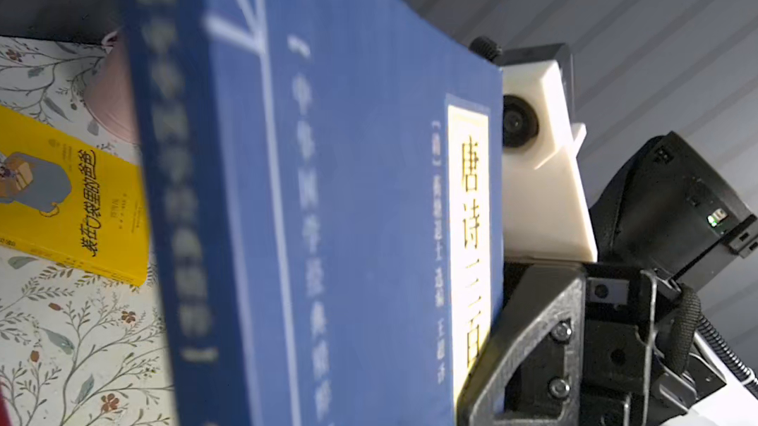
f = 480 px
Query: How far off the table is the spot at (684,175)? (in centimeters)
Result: 46.3 cm.
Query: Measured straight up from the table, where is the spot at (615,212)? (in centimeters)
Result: 43.0 cm.
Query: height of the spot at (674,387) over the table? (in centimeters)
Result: 40.6 cm.
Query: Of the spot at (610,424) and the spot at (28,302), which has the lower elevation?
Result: The spot at (28,302).
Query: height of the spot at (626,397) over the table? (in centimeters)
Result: 39.9 cm.
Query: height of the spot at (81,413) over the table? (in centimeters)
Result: 0.0 cm.
